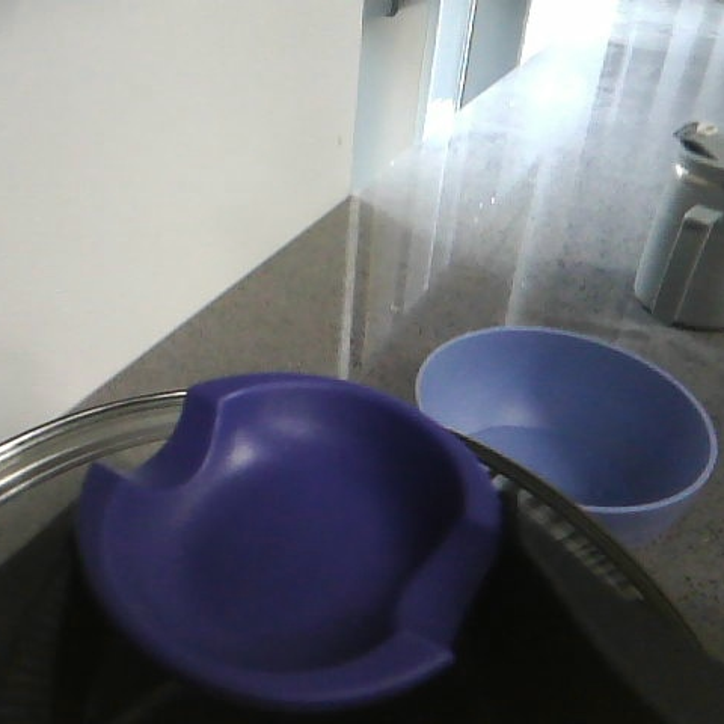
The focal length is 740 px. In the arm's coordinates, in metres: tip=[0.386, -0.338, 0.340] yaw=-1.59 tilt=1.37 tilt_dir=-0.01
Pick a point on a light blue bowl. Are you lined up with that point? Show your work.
Light blue bowl: pixel (576, 408)
Where the gripper would land, going straight down: (295, 543)
Gap right in the image ≈ 0.171 m
Gap up in the image ≈ 0.277 m
Image right, in the arm's axes = (cos(yaw), sin(yaw)) = (cos(-1.59), sin(-1.59)) = (-0.019, -1.000)
Image up, in the arm's axes = (-sin(yaw), cos(yaw)) = (1.000, -0.019)
Move = gap right × image right + gap up × image up = 0.171 × (-0.019, -1.000) + 0.277 × (1.000, -0.019) = (0.274, -0.176) m
Target = tip + move = (0.386, -0.338) + (0.274, -0.176) = (0.660, -0.514) m
Length of the move = √(0.274² + (-0.176)²) = 0.326 m
Lined up (within 0.02 m)? 0.326 ≥ 0.02, so no
